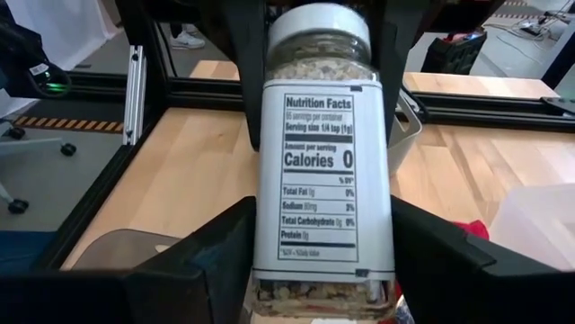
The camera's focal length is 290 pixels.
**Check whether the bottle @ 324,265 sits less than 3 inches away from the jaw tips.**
Yep

